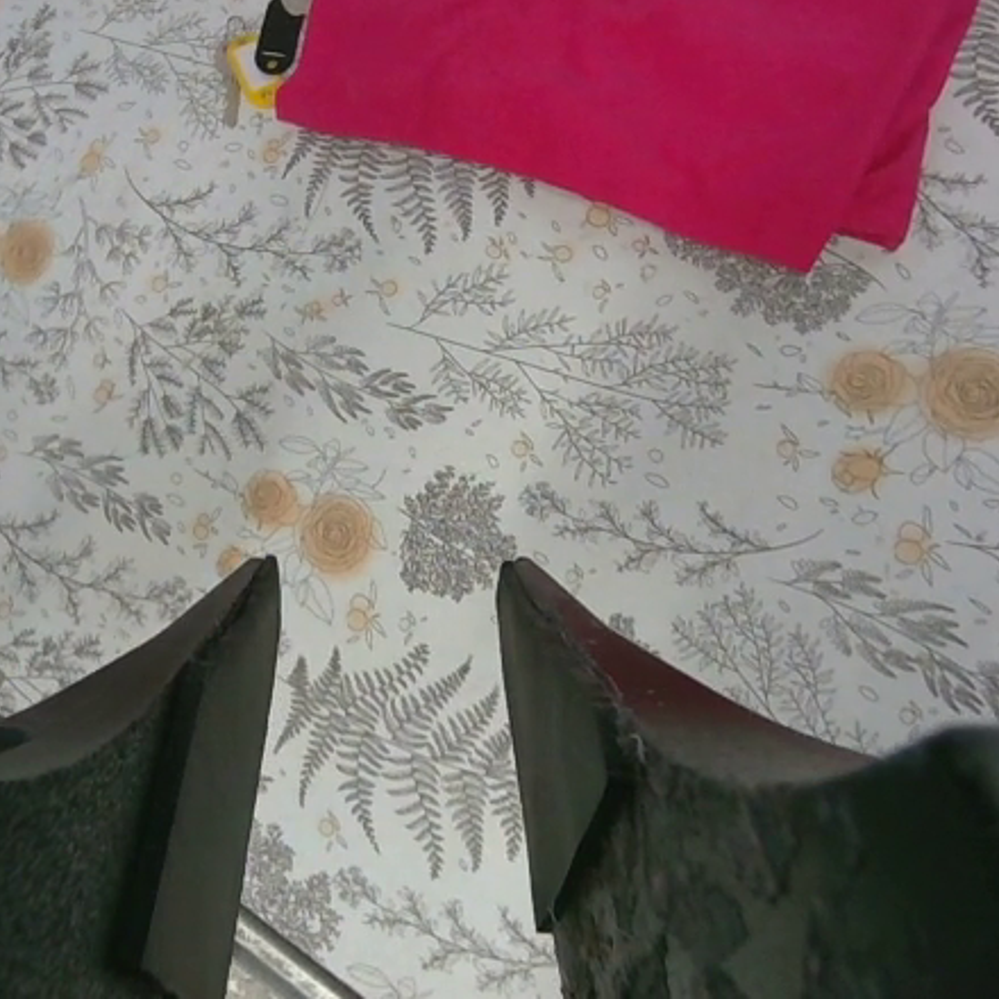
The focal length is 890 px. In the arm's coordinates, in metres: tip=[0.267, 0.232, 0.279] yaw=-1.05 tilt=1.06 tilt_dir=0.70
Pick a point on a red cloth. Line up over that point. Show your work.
Red cloth: at (727, 73)
Where the gripper would land: (579, 593)
Error right in the image ≈ 0.077 m
Error up in the image ≈ 0.233 m
Image right, in the arm's axes = (cos(yaw), sin(yaw)) = (cos(-1.05), sin(-1.05)) = (0.498, -0.867)
Image up, in the arm's axes = (-sin(yaw), cos(yaw)) = (0.867, 0.498)
Move = error right × image right + error up × image up = 0.077 × (0.498, -0.867) + 0.233 × (0.867, 0.498) = (0.240, 0.049) m
Goal = tip + move = (0.267, 0.232) + (0.240, 0.049) = (0.507, 0.281) m
Distance to move = √(0.240² + 0.049²) = 0.245 m
Lined up before the move (within 0.02 m)? 0.245 ≥ 0.02, so no
